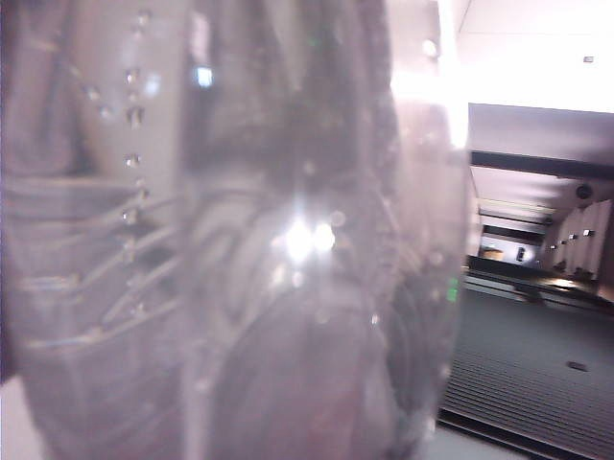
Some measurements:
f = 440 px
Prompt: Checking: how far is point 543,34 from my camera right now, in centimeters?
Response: 366.6

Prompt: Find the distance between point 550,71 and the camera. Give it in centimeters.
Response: 358.5

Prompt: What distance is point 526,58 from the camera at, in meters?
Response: 3.645

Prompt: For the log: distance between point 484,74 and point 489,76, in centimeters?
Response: 4.9

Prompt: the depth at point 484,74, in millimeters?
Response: 3683

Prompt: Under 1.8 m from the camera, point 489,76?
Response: no

